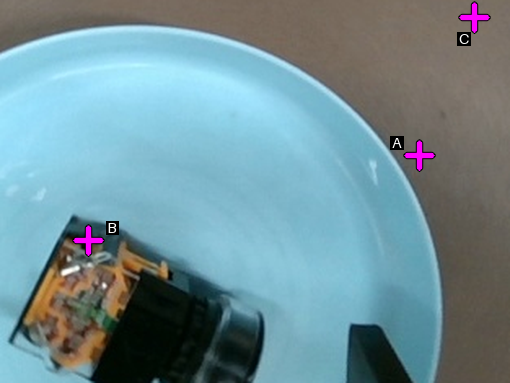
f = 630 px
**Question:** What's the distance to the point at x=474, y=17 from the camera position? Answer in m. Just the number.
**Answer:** 0.21

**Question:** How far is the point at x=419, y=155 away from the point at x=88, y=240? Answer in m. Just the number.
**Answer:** 0.11

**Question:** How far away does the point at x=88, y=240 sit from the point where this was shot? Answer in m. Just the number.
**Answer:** 0.19

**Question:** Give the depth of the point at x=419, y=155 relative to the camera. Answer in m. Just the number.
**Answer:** 0.22

